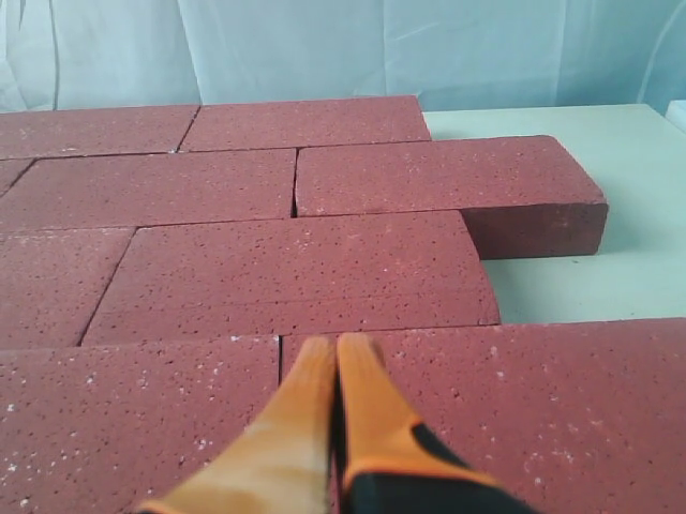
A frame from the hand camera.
required end effector move to reach the brick at pixel (504,397) (mm; positive means right and up and forward) = (+80, -91, +110)
